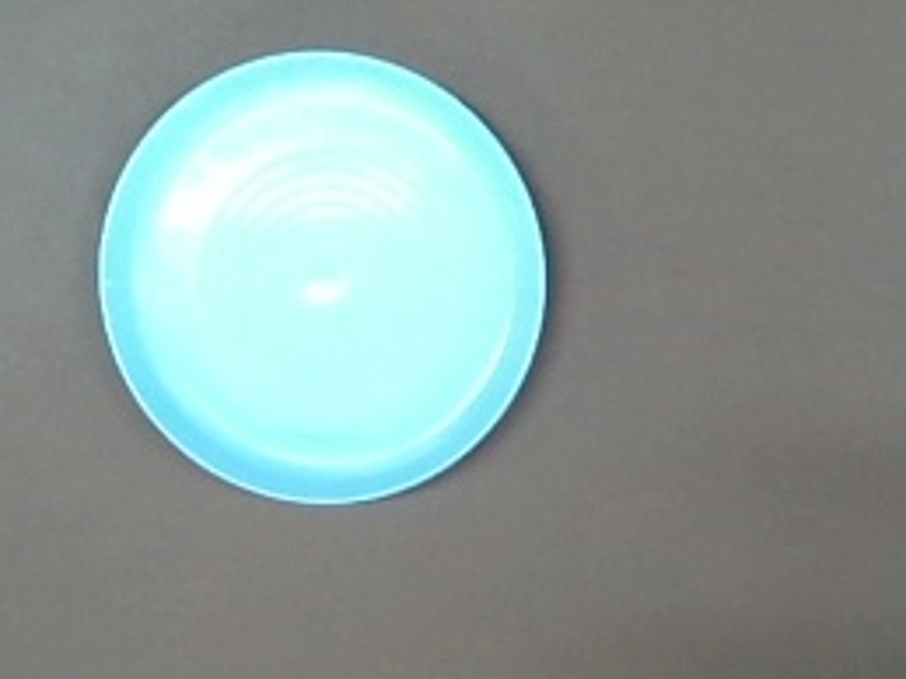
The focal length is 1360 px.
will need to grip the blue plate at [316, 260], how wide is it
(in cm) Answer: That'd be about 18.4 cm.
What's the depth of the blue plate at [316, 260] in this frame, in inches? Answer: Roughly 22.3 in.
